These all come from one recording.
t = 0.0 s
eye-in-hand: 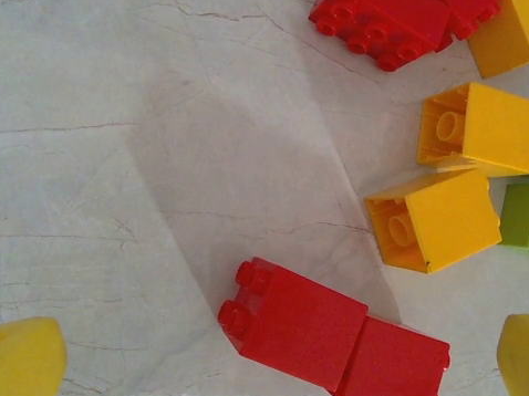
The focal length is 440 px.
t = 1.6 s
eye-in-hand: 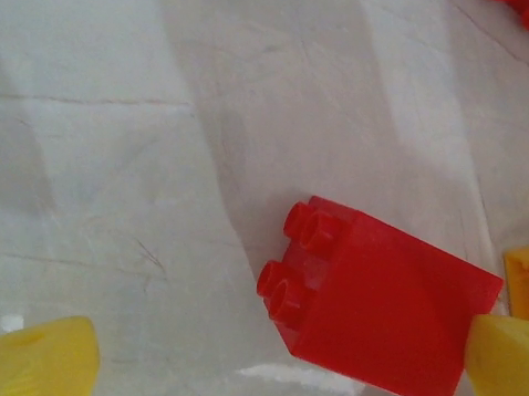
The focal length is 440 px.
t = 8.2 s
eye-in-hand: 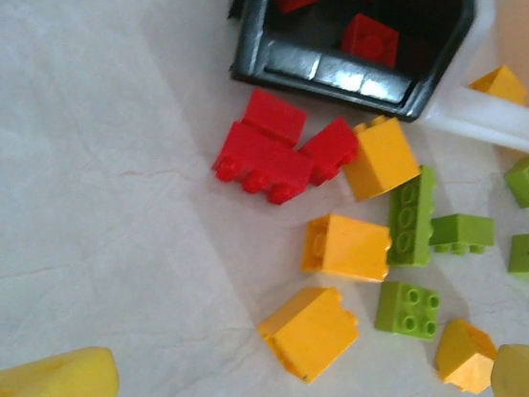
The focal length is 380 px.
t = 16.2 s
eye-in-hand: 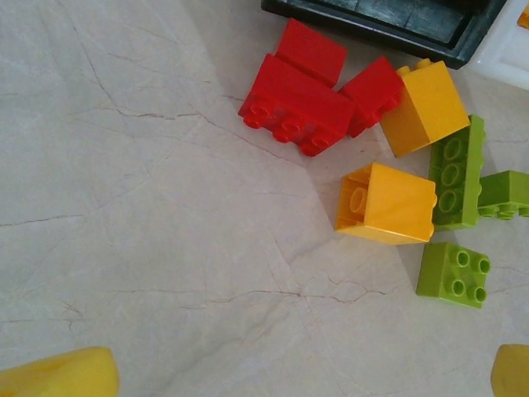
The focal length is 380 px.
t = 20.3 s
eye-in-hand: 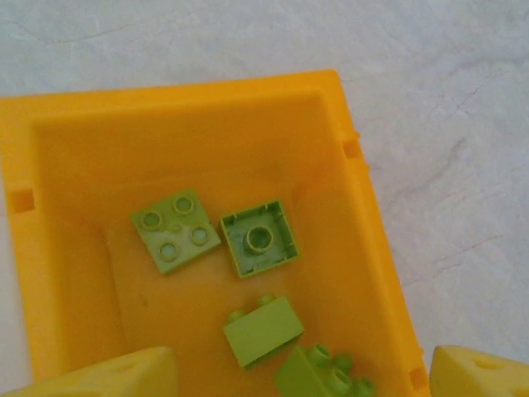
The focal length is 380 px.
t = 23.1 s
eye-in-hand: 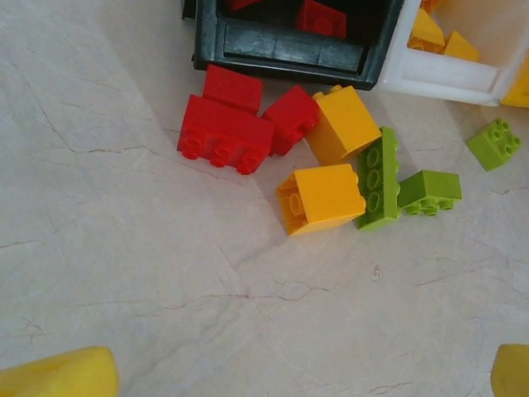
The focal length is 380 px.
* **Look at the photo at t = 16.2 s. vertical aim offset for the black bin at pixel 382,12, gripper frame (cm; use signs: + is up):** +8.6
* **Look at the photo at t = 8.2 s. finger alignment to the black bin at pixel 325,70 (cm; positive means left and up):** [-1.4, +5.8]
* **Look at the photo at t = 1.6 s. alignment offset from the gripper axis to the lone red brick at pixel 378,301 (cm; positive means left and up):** [-2.0, +1.0]
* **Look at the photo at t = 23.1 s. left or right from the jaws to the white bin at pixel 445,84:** right
